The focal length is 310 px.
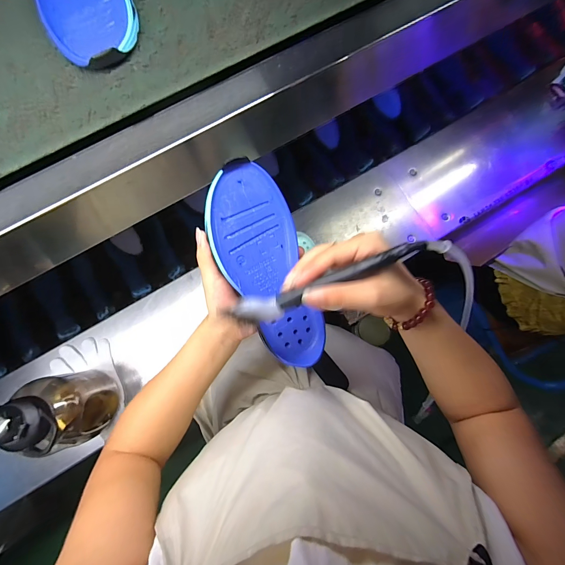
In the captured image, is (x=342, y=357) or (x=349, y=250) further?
(x=342, y=357)

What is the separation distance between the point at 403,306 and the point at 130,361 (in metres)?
0.595

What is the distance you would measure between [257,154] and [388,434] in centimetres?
65.3

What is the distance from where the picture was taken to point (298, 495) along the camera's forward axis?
7.36 inches

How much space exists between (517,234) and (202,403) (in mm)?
861

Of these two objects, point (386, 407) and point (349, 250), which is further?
point (386, 407)

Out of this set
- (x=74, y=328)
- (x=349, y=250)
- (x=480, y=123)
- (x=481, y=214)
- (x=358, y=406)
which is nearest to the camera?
(x=349, y=250)

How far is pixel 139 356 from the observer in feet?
2.140

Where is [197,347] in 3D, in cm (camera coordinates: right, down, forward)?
(-9.2, 7.0, 33.1)

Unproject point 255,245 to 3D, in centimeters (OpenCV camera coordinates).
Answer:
(-2.8, -3.9, 31.9)

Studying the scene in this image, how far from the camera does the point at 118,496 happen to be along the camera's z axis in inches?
10.40

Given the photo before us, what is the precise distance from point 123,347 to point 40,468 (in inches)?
10.79

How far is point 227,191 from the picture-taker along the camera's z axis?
29.5cm

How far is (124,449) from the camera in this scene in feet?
1.038

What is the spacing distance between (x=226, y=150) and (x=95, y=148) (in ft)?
1.365

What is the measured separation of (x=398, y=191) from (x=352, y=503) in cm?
70.9

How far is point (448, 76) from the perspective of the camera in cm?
83.7

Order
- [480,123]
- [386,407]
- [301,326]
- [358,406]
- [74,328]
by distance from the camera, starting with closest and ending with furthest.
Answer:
[358,406], [301,326], [386,407], [74,328], [480,123]

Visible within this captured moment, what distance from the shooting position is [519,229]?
2.606 feet

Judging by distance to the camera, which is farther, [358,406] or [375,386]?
[375,386]

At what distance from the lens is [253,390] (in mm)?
447

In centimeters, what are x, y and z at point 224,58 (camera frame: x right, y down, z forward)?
(-6.3, -24.1, 32.9)

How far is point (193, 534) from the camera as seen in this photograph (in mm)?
203
